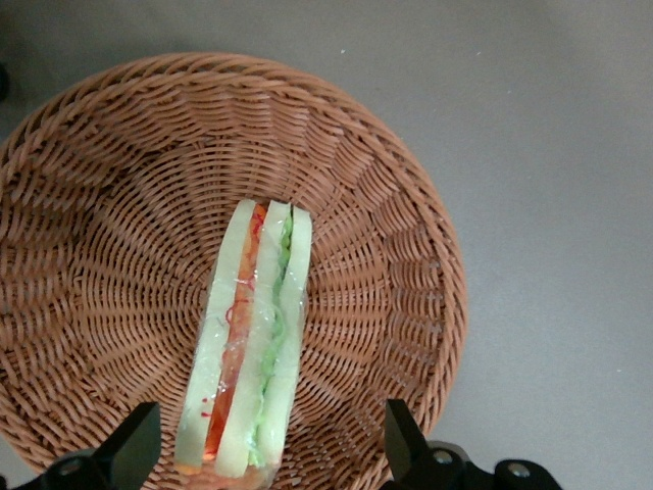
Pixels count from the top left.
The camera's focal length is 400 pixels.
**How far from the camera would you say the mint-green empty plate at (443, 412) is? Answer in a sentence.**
I don't see any mint-green empty plate in this image.

**Please tell me the depth of the basket at (102, 204) as seen from the camera. Tell me briefly.**
It's roughly 25.5 cm from the lens.

